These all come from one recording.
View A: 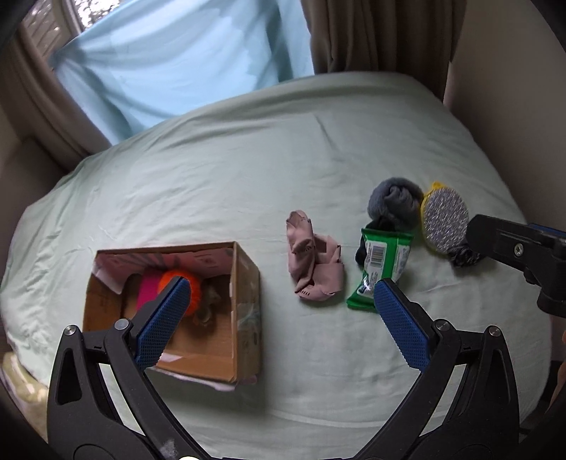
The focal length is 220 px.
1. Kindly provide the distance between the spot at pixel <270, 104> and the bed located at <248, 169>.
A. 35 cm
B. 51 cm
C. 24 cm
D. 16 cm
C
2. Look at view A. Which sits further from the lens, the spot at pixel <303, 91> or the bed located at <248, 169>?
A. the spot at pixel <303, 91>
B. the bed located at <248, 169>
A
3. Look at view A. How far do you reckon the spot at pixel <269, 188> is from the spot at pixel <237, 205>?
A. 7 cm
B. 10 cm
A
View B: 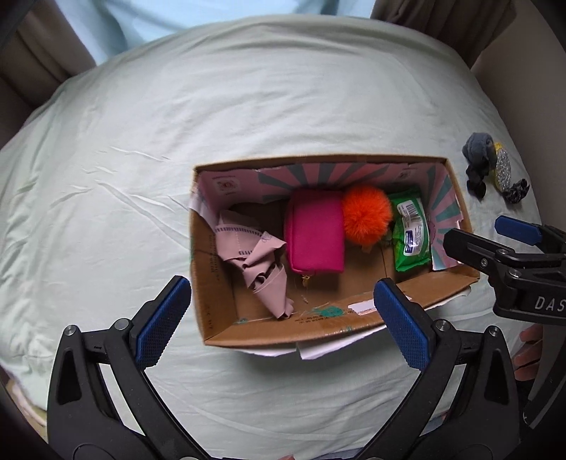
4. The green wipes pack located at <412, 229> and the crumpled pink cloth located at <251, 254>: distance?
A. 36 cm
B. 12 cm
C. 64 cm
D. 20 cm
D
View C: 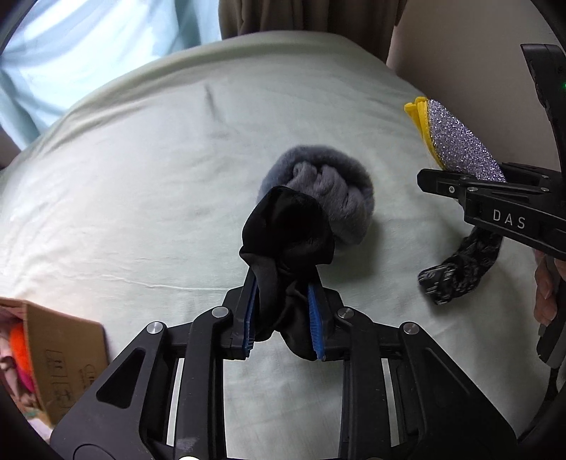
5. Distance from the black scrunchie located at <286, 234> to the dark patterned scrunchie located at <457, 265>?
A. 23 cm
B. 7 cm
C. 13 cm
C
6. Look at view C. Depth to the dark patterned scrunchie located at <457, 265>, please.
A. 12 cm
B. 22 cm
A
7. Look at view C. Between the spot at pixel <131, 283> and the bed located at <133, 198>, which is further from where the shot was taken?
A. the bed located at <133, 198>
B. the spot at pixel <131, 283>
A
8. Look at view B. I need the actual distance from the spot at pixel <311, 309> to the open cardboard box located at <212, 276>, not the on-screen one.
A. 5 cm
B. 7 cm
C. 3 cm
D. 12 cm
D
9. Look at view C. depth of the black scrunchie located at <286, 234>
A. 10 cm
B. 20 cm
A
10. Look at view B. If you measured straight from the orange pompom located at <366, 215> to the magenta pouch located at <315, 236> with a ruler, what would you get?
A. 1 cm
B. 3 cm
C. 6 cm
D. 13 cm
C
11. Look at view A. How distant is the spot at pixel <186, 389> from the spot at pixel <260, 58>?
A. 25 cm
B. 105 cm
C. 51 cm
B
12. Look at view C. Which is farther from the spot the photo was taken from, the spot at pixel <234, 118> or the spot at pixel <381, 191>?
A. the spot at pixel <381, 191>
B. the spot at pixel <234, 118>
B
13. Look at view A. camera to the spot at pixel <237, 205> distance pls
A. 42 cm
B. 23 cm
A
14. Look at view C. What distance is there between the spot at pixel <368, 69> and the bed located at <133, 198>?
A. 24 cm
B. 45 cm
B
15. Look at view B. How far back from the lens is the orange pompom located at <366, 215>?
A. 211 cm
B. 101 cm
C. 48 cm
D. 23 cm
D
